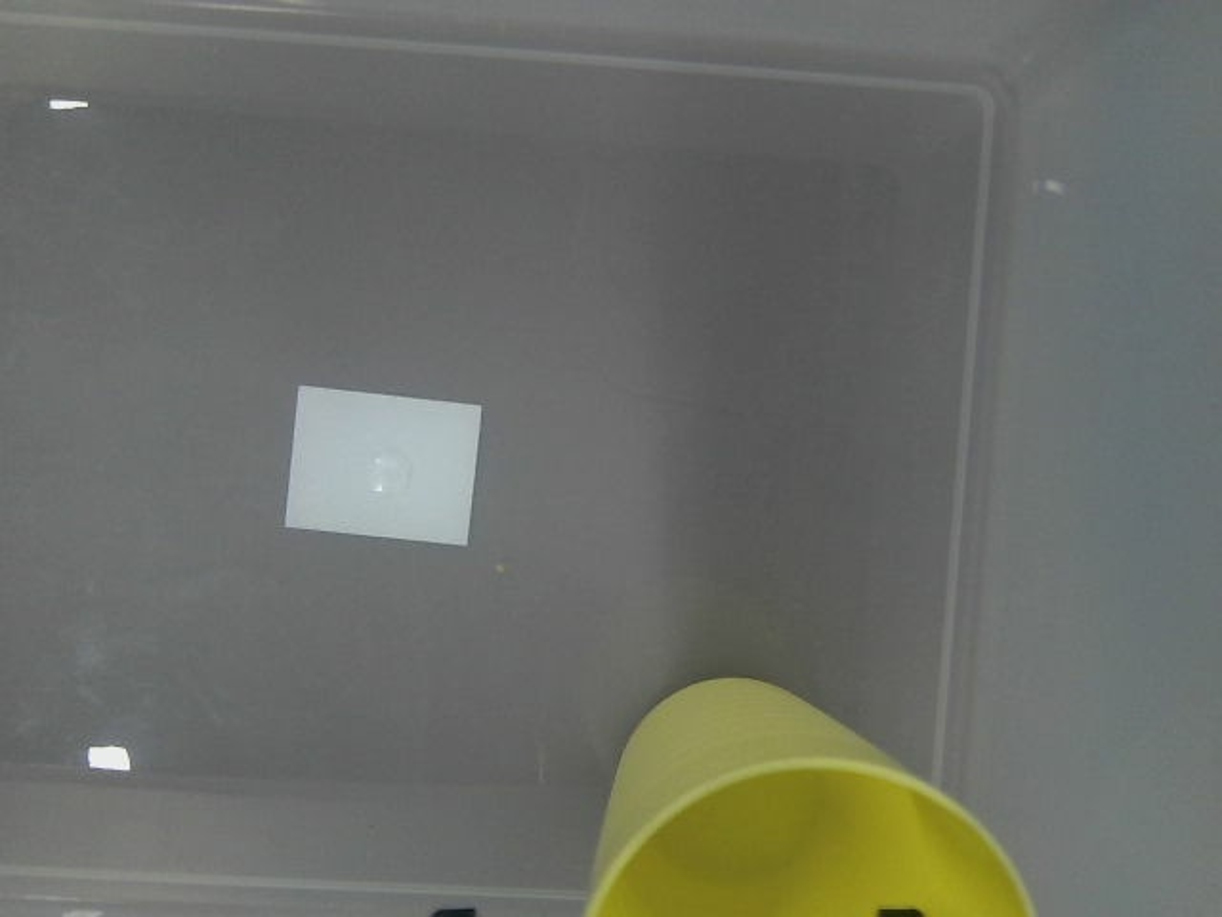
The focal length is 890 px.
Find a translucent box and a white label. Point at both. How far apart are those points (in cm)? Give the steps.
Translucent box: pixel (1070, 478), depth ≈ 22.5 cm
White label: pixel (380, 467), depth ≈ 22.0 cm
Offset in the image plane ≈ 17.3 cm
Depth offset = 22.5 - 22.0 = 0.5 cm
Straight-line distance = √(offset in the image plane² + depth offset²) = √(17.3² + 0.5²) = 17.3 cm
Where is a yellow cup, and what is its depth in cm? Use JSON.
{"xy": [804, 814], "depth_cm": 21.9}
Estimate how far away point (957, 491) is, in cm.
22.4
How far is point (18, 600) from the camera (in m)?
0.22
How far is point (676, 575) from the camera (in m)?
0.22
